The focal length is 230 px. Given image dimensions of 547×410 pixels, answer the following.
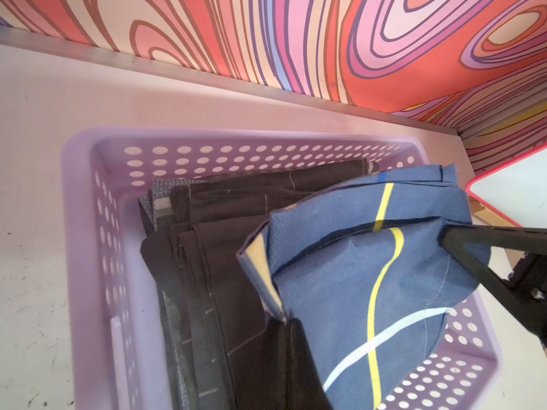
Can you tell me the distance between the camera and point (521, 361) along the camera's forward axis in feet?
1.29

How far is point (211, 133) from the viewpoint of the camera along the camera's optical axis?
15.6 centimetres

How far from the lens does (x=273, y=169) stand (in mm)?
223

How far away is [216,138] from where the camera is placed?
0.526 feet

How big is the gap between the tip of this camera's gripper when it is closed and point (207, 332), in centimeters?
7.2

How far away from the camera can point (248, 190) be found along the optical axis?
0.20 metres

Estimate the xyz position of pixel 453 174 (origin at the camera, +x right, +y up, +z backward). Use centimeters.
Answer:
(14.9, 2.4, -18.2)

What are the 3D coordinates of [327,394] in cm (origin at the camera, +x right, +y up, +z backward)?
(3.3, -10.9, -14.0)

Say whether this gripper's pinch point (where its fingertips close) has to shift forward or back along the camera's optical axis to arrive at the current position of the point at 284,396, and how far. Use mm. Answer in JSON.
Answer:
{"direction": "back", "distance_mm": 36}

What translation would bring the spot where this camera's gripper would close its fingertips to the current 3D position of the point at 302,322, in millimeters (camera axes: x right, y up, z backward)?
(9, -3, -12)

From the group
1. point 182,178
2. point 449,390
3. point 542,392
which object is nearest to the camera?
point 182,178

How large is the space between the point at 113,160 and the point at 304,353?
14.7 cm

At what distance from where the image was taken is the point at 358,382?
0.517ft

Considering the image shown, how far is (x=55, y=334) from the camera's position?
0.16m

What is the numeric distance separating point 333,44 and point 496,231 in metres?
0.26

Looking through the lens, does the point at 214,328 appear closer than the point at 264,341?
No

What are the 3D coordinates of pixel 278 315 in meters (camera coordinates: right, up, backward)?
(0.002, -0.042, -0.094)

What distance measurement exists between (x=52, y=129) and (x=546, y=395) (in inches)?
31.78

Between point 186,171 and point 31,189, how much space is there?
107 millimetres

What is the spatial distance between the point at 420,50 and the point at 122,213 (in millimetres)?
425

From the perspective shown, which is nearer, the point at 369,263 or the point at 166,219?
the point at 369,263

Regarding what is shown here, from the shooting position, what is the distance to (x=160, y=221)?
168 millimetres

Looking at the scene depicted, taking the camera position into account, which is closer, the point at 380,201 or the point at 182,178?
the point at 380,201

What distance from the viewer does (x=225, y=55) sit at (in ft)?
0.90

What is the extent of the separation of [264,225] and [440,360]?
0.29 meters

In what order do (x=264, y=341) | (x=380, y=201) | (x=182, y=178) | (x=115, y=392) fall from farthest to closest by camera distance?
1. (x=182, y=178)
2. (x=380, y=201)
3. (x=115, y=392)
4. (x=264, y=341)

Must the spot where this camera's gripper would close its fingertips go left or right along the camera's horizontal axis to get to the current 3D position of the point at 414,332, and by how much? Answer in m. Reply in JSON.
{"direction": "right", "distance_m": 0.116}
